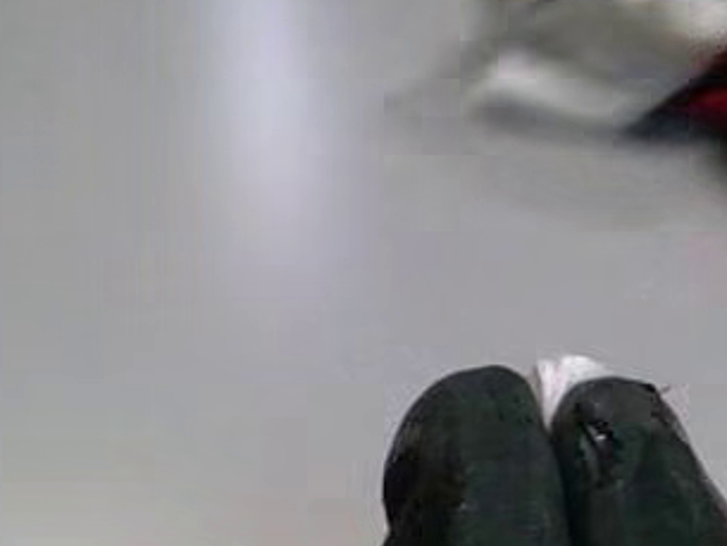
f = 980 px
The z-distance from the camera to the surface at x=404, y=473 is 8 cm.
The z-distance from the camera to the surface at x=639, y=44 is 37 cm.
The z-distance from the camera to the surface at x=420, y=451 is 8 cm.
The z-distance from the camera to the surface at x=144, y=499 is 22 cm.
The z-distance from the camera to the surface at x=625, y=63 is 38 cm.
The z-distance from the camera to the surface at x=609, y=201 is 33 cm.
